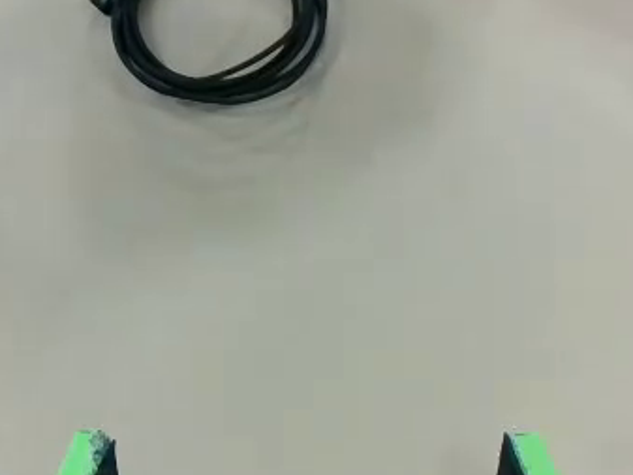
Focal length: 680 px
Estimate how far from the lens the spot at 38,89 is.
447 mm
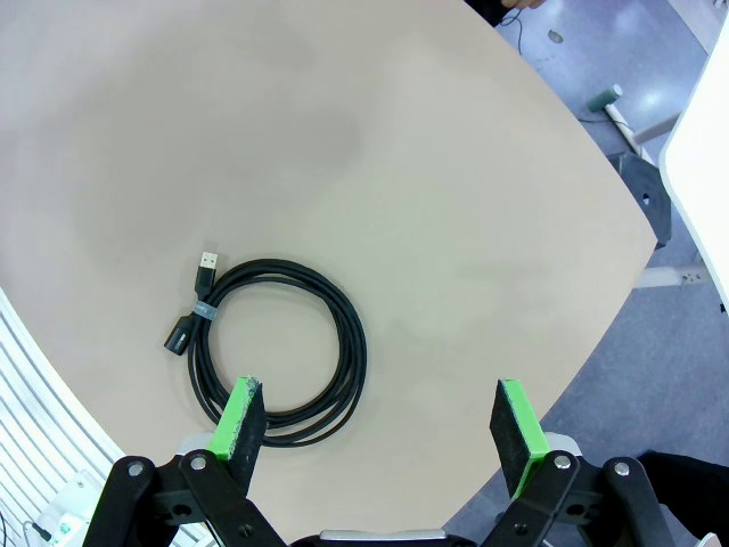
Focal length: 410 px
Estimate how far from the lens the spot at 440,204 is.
384 mm
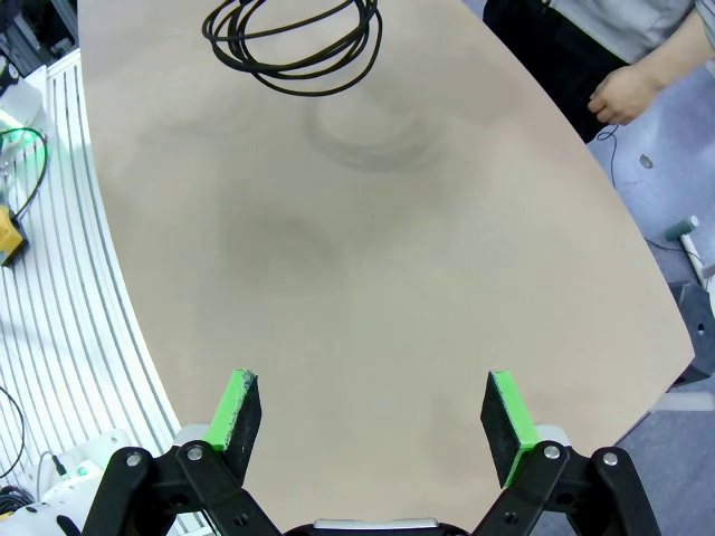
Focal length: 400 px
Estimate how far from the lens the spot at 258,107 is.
461 mm
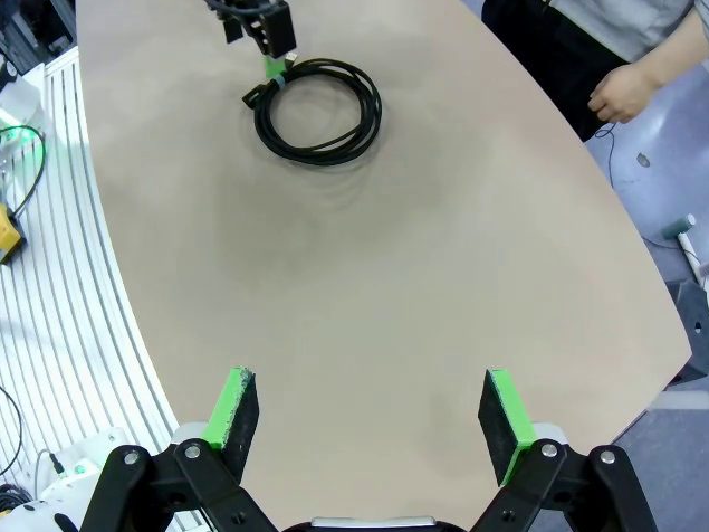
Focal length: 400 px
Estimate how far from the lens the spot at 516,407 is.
110 mm
